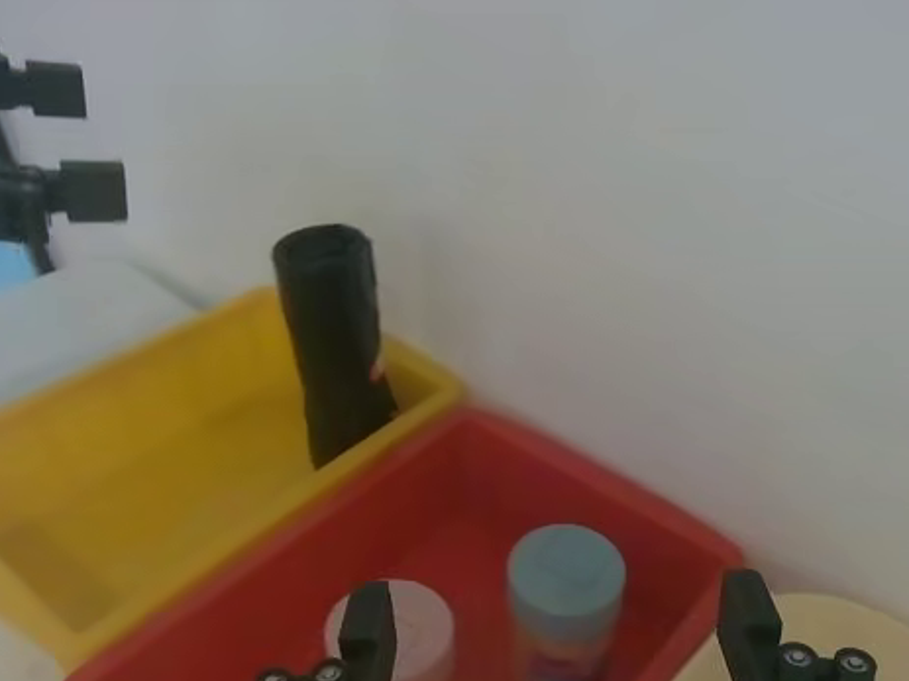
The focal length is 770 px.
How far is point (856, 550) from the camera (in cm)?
32.6
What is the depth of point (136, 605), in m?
0.316
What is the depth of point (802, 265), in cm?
28.2
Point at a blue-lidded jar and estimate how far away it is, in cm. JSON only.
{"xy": [568, 574], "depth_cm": 31.9}
